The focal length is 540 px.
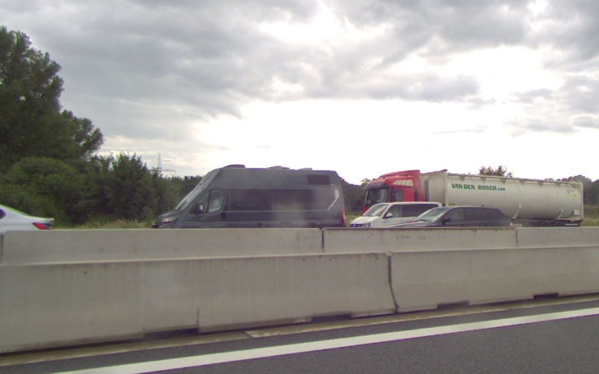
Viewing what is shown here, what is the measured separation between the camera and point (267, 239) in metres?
11.5

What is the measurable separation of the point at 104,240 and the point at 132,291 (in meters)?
4.37

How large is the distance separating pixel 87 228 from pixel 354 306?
17.8 feet

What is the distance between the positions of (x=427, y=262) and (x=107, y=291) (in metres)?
4.33

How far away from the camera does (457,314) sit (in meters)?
7.07

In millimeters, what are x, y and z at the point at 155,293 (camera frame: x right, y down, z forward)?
(-1596, 1150, 6169)

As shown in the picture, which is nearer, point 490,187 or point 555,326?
point 555,326

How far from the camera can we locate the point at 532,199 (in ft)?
110

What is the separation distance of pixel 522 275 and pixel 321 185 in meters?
10.6

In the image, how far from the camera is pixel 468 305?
25.8ft

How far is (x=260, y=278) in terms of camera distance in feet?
22.0

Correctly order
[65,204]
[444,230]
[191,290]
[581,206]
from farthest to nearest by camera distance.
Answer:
1. [65,204]
2. [581,206]
3. [444,230]
4. [191,290]

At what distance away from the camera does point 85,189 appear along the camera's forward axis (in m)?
67.7

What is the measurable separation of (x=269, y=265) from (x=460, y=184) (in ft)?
86.3

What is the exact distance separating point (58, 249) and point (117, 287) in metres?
4.44

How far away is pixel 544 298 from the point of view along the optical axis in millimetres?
8669

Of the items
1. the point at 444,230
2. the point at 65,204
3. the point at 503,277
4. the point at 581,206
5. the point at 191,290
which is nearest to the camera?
the point at 191,290

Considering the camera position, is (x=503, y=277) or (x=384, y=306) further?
(x=503, y=277)

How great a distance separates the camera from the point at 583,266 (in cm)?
921

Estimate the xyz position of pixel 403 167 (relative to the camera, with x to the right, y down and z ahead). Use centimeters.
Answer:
(587, -103, 3005)

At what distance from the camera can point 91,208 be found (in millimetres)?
61604

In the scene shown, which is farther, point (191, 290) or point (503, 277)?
point (503, 277)

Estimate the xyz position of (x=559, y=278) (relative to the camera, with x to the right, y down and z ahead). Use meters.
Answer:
(4.48, 1.52, 8.87)
